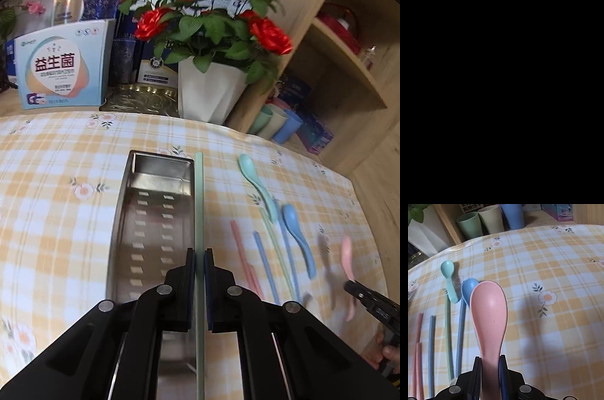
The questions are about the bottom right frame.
(1) How far does the pink chopsticks at 418,356 lie from the point of view of this shot, in centimetres? Return JSON.
Solution: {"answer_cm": 20.6}
(2) How far are the blue chopstick at 431,349 and the pink chopsticks at 418,356 from each other, in centimetres? Return JSON.
Solution: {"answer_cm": 3.0}
(3) Please report the distance between the lens and point 513,264. Give it in centimetres. Return JSON.
Solution: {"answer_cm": 30.3}
(4) Give me the range from the camera to the speckled pink plastic spoon at 489,316. Give it in centimetres. Return JSON.
Solution: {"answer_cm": 12.7}
(5) i need the depth for point 587,398
Give it in centimetres. Return JSON.
Solution: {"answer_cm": 12.3}
(6) How far off is the blue chopstick at 431,349 from whoever took this picture, in centimetres? Return JSON.
Solution: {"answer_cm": 20.9}
(7) Which is nearer to the camera, would you say: point 580,303 or point 408,283? Return JSON.
Solution: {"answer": "point 580,303"}
(8) Seen from the camera, which is farther off, point 488,297 or point 522,329? Return JSON.
Solution: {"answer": "point 522,329"}
